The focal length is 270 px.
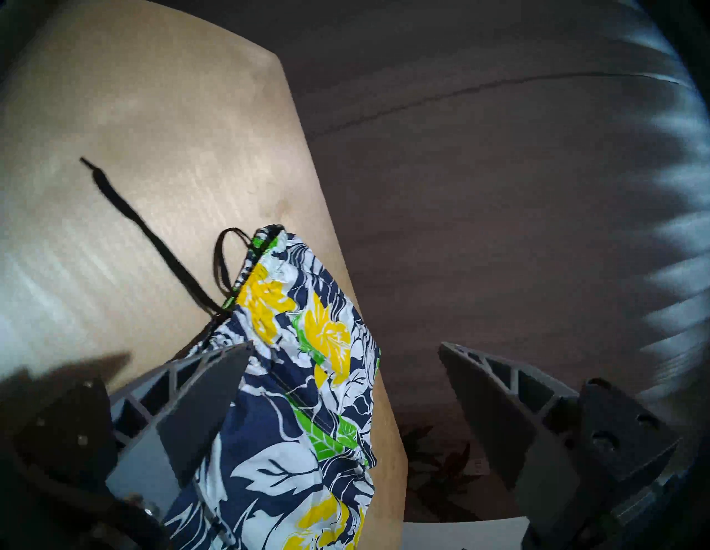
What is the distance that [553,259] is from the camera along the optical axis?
3.285 ft

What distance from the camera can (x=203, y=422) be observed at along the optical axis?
0.251 ft

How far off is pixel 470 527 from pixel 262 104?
1.320 m

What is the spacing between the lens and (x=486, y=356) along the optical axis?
0.087 metres

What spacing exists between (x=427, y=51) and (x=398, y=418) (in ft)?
5.712

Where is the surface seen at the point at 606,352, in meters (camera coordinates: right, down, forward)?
(1.279, 0.397, 1.127)

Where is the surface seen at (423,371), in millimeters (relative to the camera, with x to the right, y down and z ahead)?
(366, 495, 1342)

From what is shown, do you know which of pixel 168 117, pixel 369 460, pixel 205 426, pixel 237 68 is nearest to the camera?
pixel 205 426

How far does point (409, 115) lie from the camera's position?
0.879 meters

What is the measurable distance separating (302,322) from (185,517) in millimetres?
245

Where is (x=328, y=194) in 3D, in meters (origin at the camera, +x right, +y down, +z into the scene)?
(-0.091, -0.315, 1.057)

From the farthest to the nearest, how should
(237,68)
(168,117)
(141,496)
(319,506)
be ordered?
(237,68), (319,506), (168,117), (141,496)

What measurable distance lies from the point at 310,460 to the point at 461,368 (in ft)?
0.751

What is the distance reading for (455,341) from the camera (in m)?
1.235

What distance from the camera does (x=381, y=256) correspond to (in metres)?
1.137

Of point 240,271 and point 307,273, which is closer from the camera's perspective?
point 240,271

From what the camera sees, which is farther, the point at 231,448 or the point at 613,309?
the point at 613,309

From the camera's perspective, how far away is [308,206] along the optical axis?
464 mm

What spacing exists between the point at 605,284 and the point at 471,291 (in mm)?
600

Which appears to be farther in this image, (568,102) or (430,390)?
(430,390)

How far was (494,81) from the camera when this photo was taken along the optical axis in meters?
0.780

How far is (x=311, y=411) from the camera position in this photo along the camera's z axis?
30.5cm

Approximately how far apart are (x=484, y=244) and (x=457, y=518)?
128.3cm
